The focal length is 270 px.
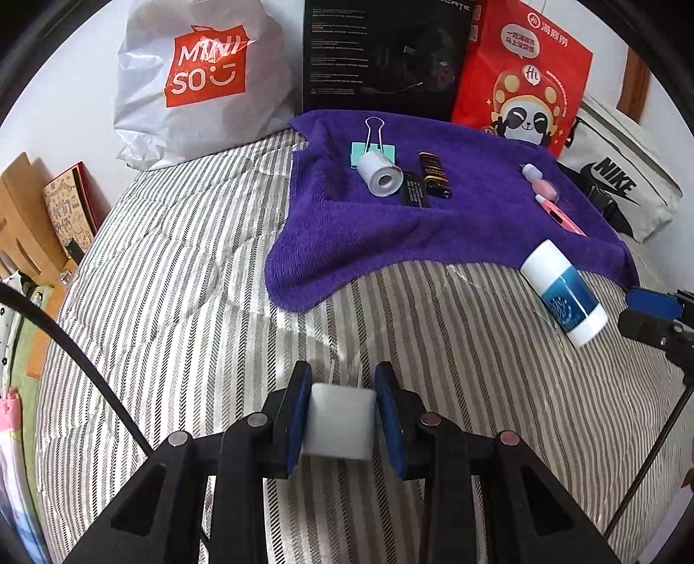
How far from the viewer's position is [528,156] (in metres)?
0.269

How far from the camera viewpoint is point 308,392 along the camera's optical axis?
0.102m

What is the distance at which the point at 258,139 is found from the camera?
273 millimetres

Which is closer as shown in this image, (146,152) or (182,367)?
(182,367)

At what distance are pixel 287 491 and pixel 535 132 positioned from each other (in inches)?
20.15

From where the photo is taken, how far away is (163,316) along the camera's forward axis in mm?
138

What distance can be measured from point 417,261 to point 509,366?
90 millimetres

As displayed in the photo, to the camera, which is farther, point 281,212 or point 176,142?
point 176,142

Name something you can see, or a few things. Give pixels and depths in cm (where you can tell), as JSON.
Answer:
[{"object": "white Miniso bag", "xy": [199, 83]}, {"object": "small white block", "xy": [340, 427], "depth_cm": 9.5}, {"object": "red panda bag", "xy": [520, 78]}, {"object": "striped bedcover", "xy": [194, 304], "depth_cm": 14.5}, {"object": "black box", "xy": [381, 57]}]

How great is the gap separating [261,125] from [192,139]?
8.4 centimetres

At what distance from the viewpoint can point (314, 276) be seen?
0.477 ft

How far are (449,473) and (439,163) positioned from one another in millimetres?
266

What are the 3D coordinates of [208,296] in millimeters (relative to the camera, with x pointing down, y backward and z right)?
(-3, -149, -83)

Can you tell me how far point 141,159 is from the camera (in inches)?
8.81

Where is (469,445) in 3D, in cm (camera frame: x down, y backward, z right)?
(4.6, -6.9, 4.0)

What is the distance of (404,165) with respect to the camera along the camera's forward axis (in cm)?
23.8

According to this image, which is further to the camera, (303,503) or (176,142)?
(176,142)

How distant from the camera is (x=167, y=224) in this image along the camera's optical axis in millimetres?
187
